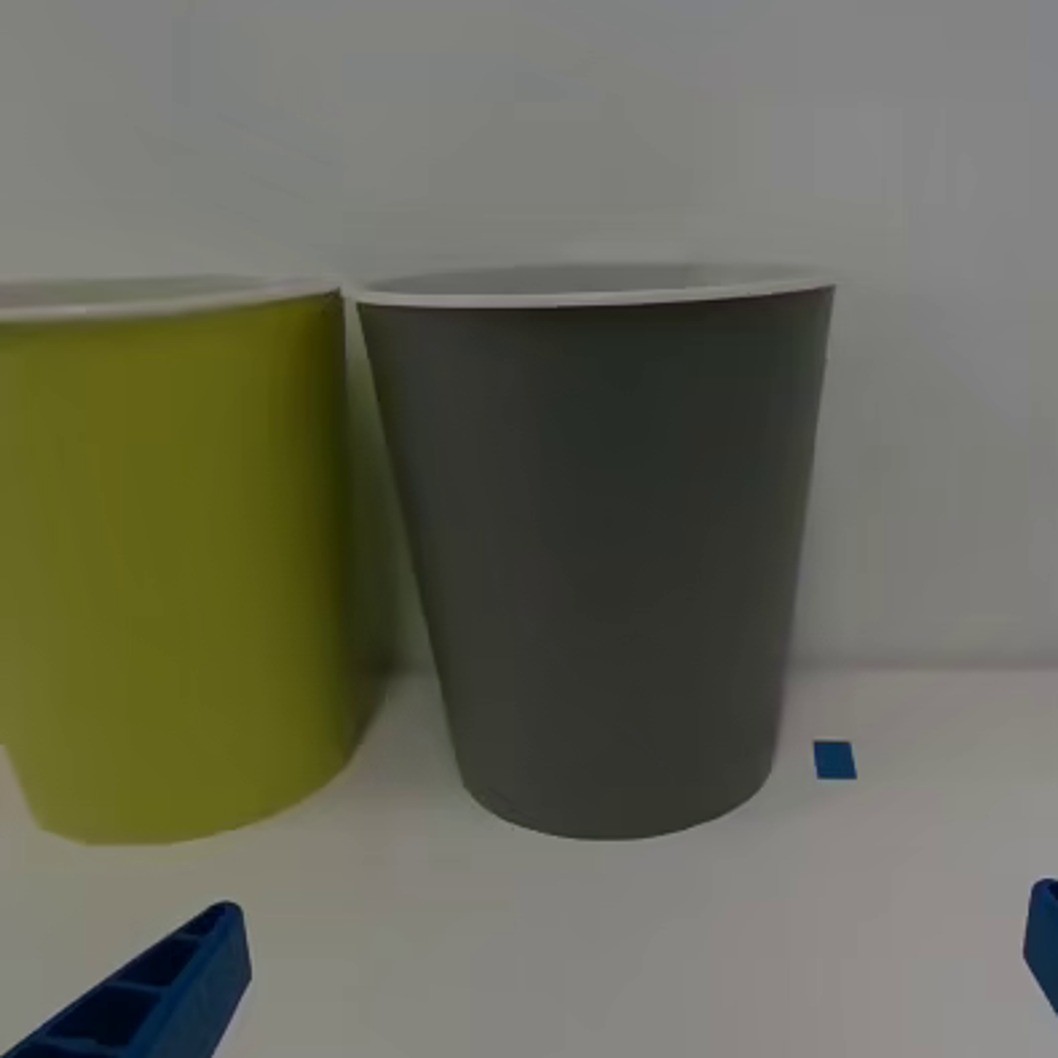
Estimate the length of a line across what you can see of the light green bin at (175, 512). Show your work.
True span ≈ 27.2 cm
Edge pixels: (178, 282), (178, 839)
Span in pixels = 839 - 282 = 557 px
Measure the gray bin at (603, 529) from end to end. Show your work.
True span ≈ 27.7 cm
Edge pixels: (594, 269), (594, 837)
Span in pixels = 837 - 269 = 568 px
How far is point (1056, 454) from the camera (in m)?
0.559
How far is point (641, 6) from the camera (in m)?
0.470
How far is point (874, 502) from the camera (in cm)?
57.5
